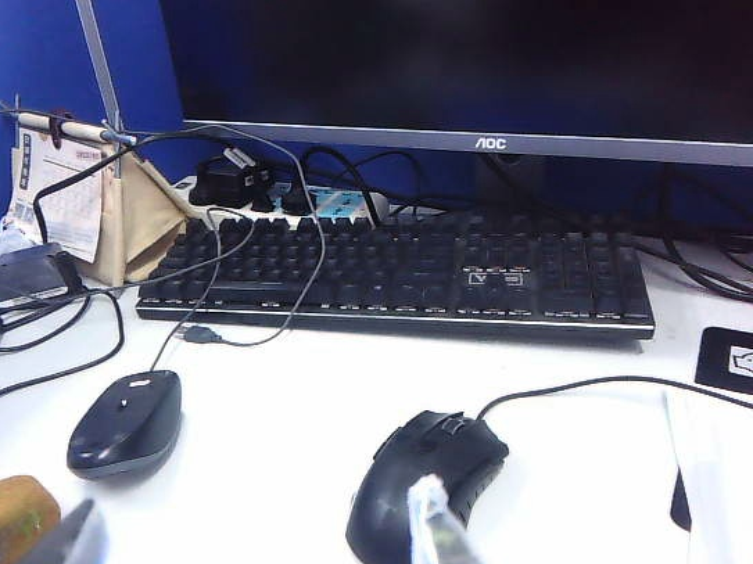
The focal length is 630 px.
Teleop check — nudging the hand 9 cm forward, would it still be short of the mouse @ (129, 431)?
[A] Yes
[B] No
[A] Yes

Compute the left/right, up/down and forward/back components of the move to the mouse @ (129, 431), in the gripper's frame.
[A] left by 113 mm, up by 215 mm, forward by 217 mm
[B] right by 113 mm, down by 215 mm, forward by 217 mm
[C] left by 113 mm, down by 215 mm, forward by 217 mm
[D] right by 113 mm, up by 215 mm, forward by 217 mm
[C] left by 113 mm, down by 215 mm, forward by 217 mm

